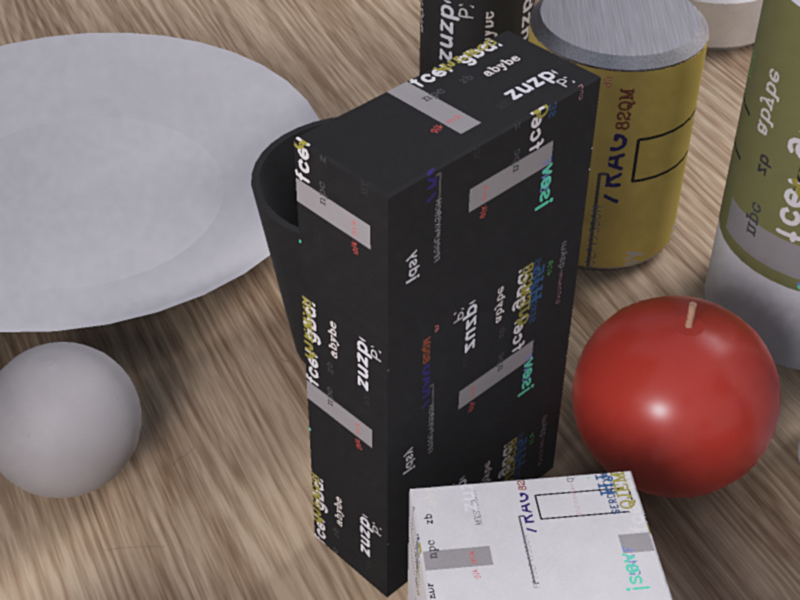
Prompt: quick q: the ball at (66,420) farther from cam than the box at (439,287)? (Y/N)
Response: Y

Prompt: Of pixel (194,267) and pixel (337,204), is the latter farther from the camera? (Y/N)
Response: N

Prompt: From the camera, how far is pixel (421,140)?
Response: ~37.2 cm

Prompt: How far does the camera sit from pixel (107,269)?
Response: ~59.4 cm

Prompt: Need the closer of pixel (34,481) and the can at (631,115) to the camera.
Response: pixel (34,481)

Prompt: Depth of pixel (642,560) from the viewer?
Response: ~39.3 cm

